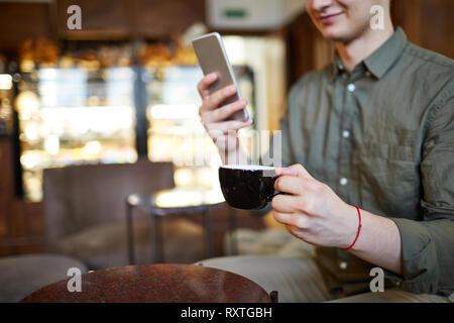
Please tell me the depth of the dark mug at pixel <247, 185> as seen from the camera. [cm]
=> 90.2cm.
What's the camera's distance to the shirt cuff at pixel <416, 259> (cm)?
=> 91.3cm.
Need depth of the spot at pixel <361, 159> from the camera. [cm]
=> 122.1cm.
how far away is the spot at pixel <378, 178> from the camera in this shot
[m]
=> 1.180m.
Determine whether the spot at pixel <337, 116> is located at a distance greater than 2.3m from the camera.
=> No.
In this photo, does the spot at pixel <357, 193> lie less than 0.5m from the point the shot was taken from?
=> No.
